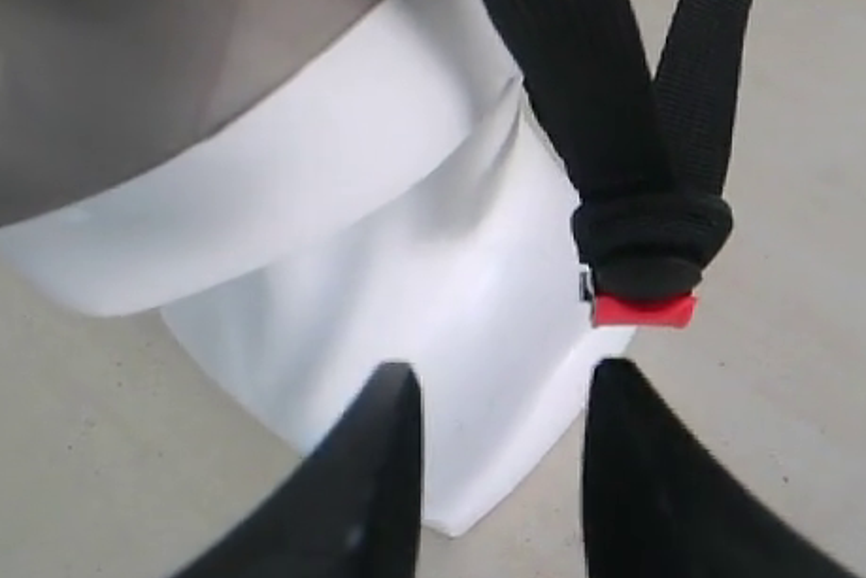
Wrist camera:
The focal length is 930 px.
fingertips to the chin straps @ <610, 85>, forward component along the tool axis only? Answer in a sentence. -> Only counting the approach direction, the chin straps @ <610, 85> is forward of the fingertip plane by 57 mm.
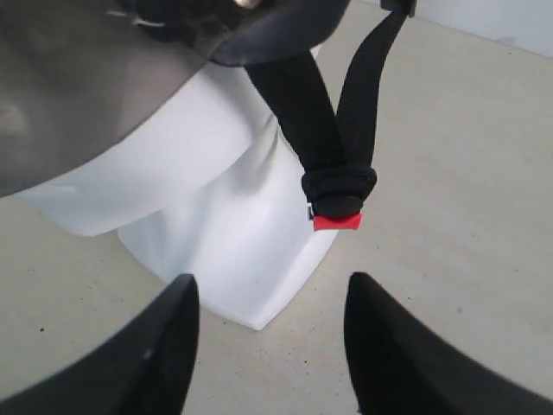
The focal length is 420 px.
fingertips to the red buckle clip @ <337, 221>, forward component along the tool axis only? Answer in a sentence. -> Only counting the approach direction, the red buckle clip @ <337, 221> is forward of the fingertip plane by 79 mm.
